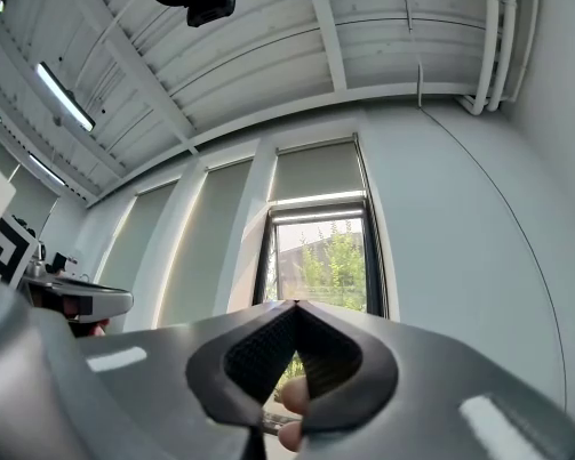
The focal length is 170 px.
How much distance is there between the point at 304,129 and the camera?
4.387 ft

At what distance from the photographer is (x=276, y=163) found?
4.975ft

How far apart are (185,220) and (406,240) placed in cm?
178.3

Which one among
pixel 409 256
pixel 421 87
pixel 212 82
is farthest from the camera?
pixel 212 82

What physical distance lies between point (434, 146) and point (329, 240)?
97.3cm

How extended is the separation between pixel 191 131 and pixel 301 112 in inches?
50.06

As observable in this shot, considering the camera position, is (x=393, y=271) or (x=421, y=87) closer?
(x=393, y=271)

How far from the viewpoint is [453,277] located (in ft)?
1.700

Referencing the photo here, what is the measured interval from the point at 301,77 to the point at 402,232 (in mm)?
1474

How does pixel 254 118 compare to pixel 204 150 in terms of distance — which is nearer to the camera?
pixel 254 118

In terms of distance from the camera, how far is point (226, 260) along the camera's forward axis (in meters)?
0.929

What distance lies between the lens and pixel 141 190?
7.816 ft

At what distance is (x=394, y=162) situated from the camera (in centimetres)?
86.3

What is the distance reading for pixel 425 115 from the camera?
96.3cm

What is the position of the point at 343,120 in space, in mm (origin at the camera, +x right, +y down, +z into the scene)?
(456, -898, 1214)

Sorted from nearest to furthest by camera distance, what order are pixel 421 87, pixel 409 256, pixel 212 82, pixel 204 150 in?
1. pixel 409 256
2. pixel 421 87
3. pixel 212 82
4. pixel 204 150

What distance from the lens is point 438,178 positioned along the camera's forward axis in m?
0.721

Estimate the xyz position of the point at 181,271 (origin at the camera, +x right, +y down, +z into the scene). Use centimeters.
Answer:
(-88.2, 35.1, 131.8)

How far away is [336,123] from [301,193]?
0.681 meters

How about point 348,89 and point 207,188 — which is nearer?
point 348,89

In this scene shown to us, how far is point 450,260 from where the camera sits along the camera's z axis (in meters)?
0.549

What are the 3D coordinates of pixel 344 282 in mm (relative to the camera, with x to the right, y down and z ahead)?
(400, 377, 1171)

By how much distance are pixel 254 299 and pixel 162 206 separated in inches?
70.94
